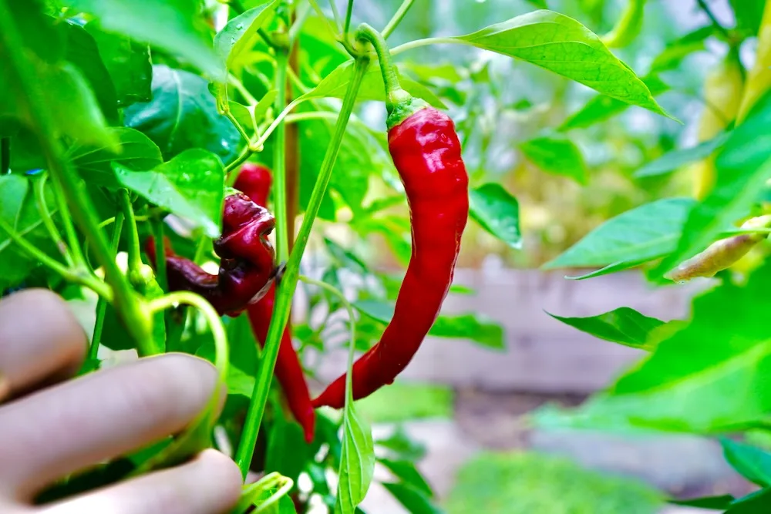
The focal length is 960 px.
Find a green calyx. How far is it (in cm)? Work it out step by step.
Pixel: (390, 79)
Edge pixels: (365, 23), (406, 118)
Size in pixels = √((406 - 365)² + (118 - 23)²) = 103 px
Physical size ≈ 3.7 cm
Depth = focal length · physical size / size in pixels = 960 · 3.7 / 103 = 34.5 cm
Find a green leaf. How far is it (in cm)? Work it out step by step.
Pixel: (566, 54)
Edge pixels: (456, 37), (668, 114)
Size in pixels = √((668 - 456)² + (114 - 37)²) = 226 px
Physical size ≈ 7.9 cm
Depth = focal length · physical size / size in pixels = 960 · 7.9 / 226 = 33.6 cm
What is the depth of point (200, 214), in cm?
27.6
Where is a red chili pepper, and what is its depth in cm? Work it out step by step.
Pixel: (429, 235)
Edge pixels: (389, 383), (436, 112)
Size in pixels = √((436 - 389)² + (383 - 112)²) = 275 px
Physical size ≈ 10.1 cm
Depth = focal length · physical size / size in pixels = 960 · 10.1 / 275 = 35.3 cm
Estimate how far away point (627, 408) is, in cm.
23.1
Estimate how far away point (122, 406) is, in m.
0.260
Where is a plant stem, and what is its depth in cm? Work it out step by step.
Pixel: (291, 274)
Edge pixels: (242, 472), (362, 55)
Size in pixels = √((362 - 242)² + (472 - 55)²) = 434 px
Physical size ≈ 14.7 cm
Depth = focal length · physical size / size in pixels = 960 · 14.7 / 434 = 32.5 cm
